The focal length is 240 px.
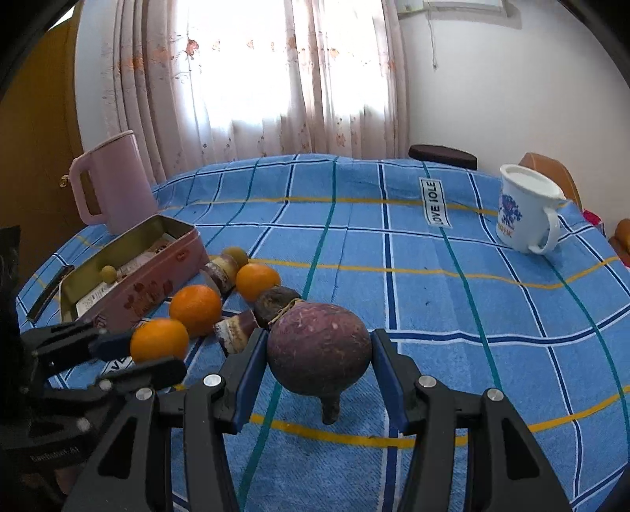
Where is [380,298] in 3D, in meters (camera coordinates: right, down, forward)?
(0.053, 0.023, 0.199)

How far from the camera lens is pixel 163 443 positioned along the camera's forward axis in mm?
52

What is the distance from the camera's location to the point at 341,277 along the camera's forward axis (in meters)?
0.227

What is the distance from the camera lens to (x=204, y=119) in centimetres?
88.4

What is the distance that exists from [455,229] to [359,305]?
0.644 feet

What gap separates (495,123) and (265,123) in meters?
1.974

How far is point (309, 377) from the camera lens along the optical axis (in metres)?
0.093

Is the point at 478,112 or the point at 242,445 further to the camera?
the point at 478,112

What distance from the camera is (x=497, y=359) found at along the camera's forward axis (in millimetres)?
133

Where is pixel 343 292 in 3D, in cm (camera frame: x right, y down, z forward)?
(2.2, 1.9, 21.1)

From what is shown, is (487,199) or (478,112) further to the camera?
(478,112)

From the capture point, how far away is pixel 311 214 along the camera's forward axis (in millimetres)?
339

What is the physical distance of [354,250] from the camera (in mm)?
261

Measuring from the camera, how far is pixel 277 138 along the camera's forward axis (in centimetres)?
123.3

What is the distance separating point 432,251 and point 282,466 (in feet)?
0.811

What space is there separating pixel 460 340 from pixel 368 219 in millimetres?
207

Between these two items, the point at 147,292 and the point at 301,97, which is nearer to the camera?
the point at 147,292

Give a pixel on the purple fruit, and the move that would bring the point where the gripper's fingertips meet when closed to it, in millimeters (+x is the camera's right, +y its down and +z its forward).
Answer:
(319, 349), offset (0, -5, -35)
